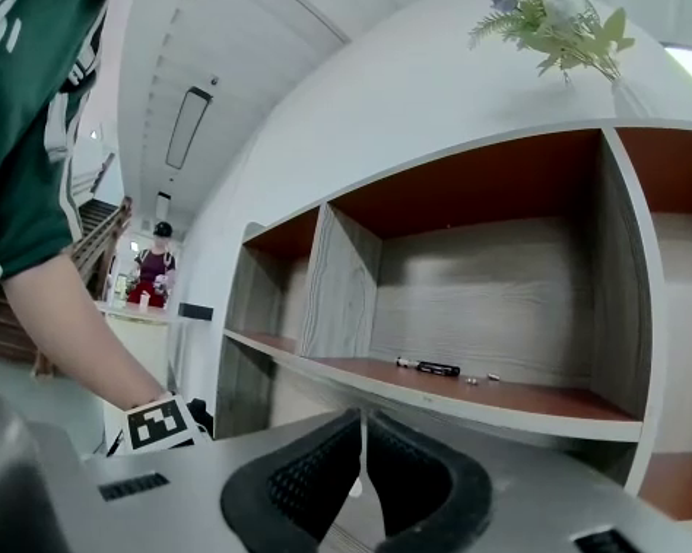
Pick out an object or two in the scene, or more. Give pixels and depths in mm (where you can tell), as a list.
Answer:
- plant (556, 19)
- pen (440, 369): 232 mm

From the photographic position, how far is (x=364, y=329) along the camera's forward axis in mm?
352

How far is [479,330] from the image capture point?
0.244 meters

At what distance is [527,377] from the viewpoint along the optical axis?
18.7 centimetres

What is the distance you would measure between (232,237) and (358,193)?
110.8 cm

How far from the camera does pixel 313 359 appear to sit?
247mm

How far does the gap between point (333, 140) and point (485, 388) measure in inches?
29.65

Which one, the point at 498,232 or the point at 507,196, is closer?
the point at 507,196

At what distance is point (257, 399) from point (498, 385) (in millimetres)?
556

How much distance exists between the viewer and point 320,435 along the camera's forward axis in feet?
0.240

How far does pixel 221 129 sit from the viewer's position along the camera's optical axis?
2.041m

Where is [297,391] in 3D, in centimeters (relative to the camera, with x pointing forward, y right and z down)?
(45.1, -11.3, 25.6)

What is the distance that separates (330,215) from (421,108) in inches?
14.77

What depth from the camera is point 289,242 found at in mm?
484

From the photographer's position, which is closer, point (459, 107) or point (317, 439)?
point (317, 439)

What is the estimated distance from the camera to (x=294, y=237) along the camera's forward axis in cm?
45.1

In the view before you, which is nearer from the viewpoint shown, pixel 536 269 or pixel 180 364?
pixel 536 269

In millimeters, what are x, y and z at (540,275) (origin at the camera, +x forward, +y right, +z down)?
(208, 231, -7)
